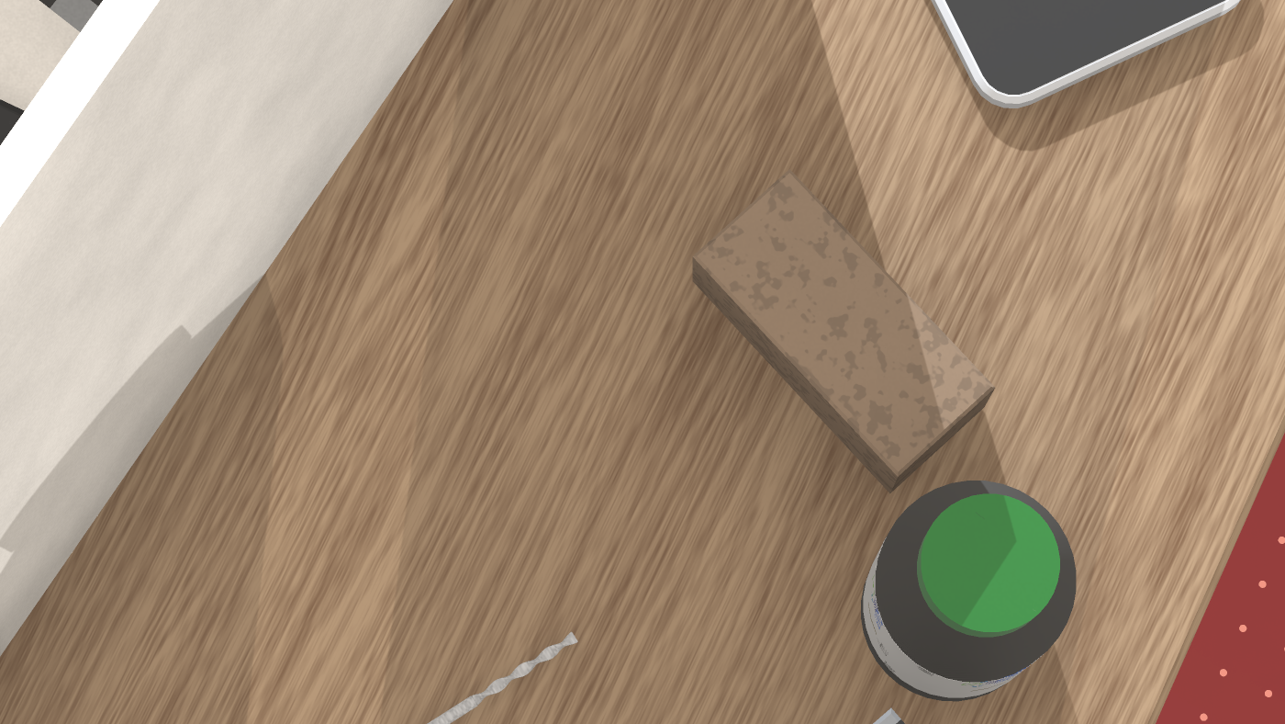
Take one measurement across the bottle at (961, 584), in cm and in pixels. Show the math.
Real size ~ 4.4 cm
Edge pixels: (903, 512), (1027, 667)
Size in the image = sqrt((1027 - 903)**2 + (667 - 512)**2) = 198 px
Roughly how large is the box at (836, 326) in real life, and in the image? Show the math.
Real size ~ 7.5 cm
Edge pixels: (735, 217), (944, 443)
Size in the image = sqrt((944 - 735)**2 + (443 - 217)**2) = 308 px
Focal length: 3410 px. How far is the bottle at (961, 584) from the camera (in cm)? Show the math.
Distance from the camera = focal length * real size / size in the image = 3410 * 4.4 / 198 = 75.8 cm
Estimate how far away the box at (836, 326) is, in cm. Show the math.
Distance from the camera = focal length * real size / size in the image = 3410 * 7.5 / 308 = 83.0 cm
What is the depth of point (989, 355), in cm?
85.9
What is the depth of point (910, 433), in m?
0.821
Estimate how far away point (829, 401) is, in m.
0.823
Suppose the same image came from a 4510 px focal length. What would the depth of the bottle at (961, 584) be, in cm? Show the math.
Distance from the camera = focal length * real size / size in the image = 4510 * 4.4 / 198 = 100.2 cm
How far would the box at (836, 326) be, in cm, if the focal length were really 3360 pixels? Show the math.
Distance from the camera = focal length * real size / size in the image = 3360 * 7.5 / 308 = 81.8 cm
